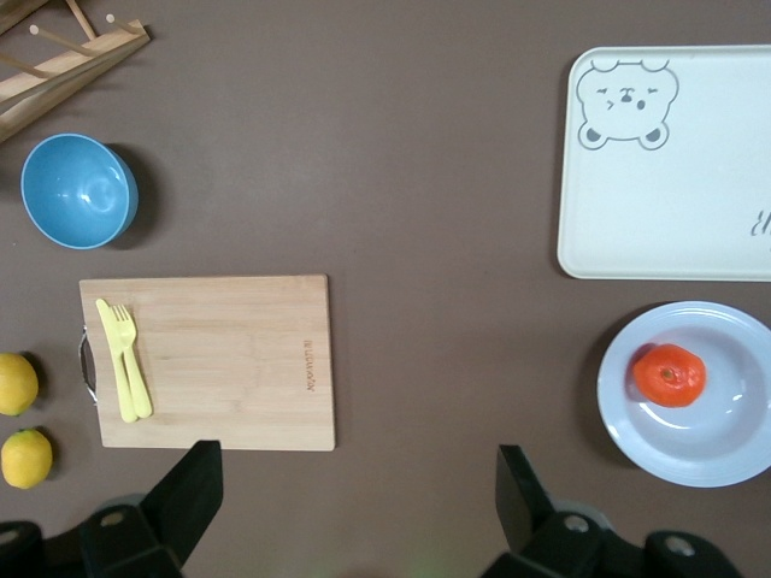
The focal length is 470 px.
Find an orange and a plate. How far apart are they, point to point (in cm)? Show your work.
Orange: pixel (671, 375), depth ≈ 55.6 cm
Plate: pixel (710, 450), depth ≈ 59.8 cm
Difference across the image ≈ 13.0 cm
Depth difference = 59.8 - 55.6 = 4.2 cm
Straight-line distance = √(difference across the image² + depth difference²) = √(13.0² + 4.2²) = 13.7 cm
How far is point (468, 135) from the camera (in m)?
0.56
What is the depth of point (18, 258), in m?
0.63
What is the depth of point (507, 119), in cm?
55.7
